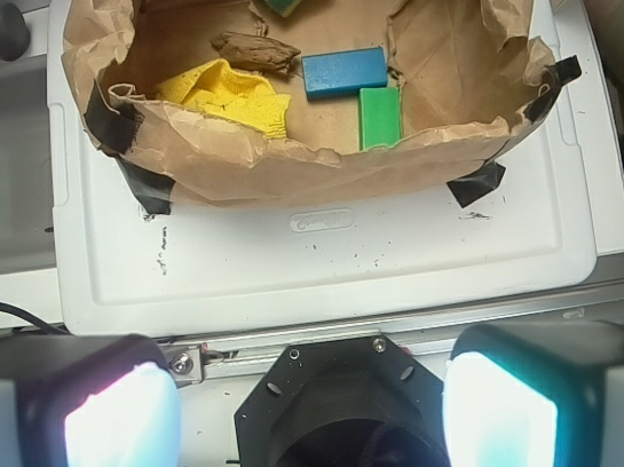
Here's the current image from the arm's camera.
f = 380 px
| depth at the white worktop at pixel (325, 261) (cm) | 28.5 |
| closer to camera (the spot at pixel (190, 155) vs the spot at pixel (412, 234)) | spot at pixel (190, 155) |
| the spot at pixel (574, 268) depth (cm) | 28.6 |
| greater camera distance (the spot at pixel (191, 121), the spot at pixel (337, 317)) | spot at pixel (337, 317) |
